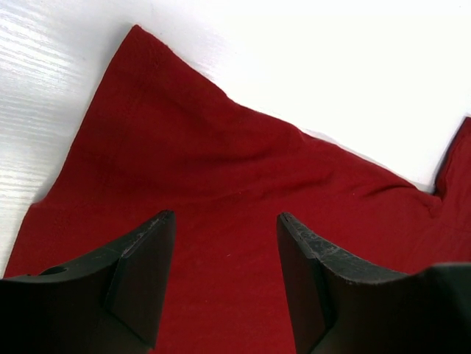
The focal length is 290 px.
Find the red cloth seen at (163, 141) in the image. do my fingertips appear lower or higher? lower
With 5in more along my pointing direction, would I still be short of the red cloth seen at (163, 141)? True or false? false
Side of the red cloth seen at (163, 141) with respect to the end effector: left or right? left
